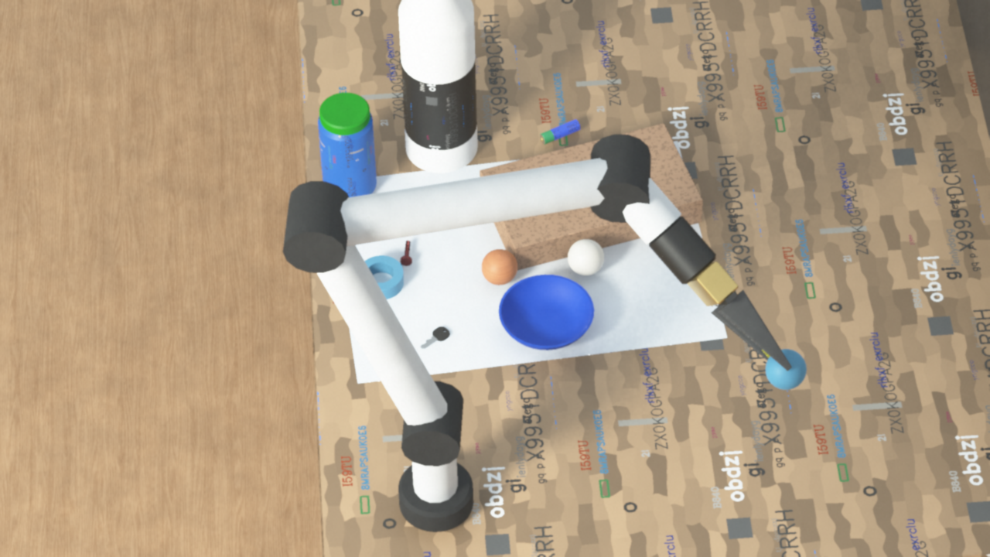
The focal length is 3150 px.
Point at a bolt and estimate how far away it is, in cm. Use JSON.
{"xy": [406, 258], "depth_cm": 372.0}
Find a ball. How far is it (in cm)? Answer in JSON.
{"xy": [785, 376], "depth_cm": 327.2}
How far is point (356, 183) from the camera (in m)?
3.765
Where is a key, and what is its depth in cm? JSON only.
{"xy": [436, 336], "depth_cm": 365.5}
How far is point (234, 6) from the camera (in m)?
5.270
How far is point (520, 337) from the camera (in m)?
3.645
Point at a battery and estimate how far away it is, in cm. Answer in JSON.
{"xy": [560, 131], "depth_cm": 385.1}
